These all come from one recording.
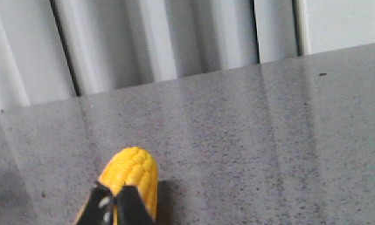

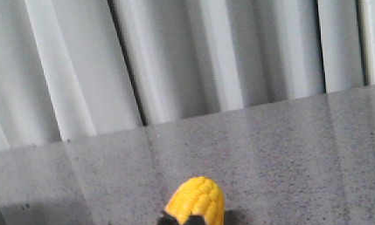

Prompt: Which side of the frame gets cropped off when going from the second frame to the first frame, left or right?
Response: left

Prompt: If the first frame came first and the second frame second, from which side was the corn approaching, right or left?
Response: left

